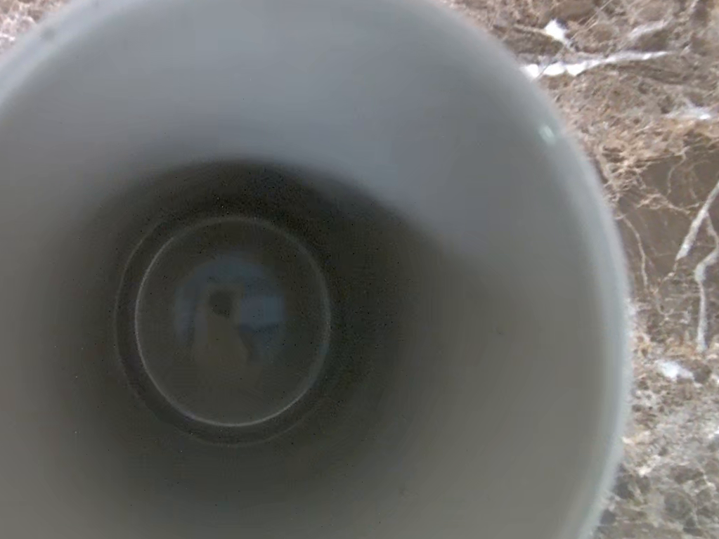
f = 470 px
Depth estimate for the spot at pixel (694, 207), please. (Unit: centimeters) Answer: 21.8 centimeters
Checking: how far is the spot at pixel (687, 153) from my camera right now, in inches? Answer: 8.7 inches
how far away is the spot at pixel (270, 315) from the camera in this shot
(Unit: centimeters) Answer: 14.9 centimeters
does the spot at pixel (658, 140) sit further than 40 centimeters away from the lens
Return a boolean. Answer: false
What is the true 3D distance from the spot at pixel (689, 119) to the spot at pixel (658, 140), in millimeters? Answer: 16 millimeters
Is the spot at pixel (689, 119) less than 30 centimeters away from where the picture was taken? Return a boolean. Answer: true
